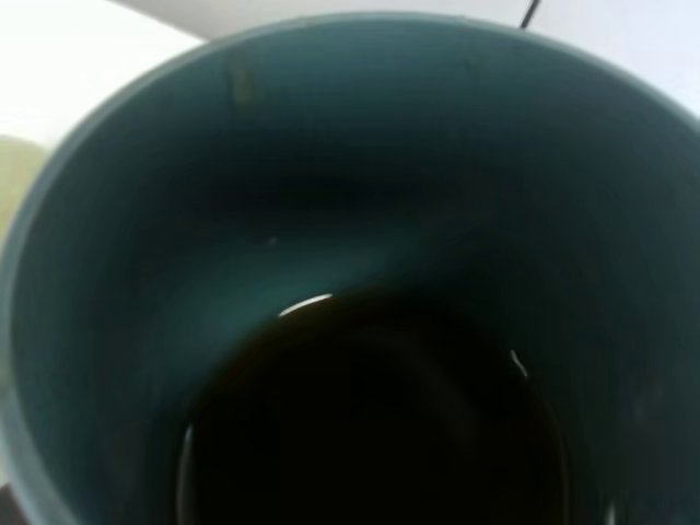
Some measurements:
| the spot at column 208, row 23 ↔ the spot at column 163, row 47 distance (metres) | 0.033 |
| distance between the spot at column 641, row 435 and the spot at column 236, row 24 (metres) | 0.333 |
| the spot at column 641, row 435-the spot at column 208, row 23 closer to camera | spot at column 641, row 435 |
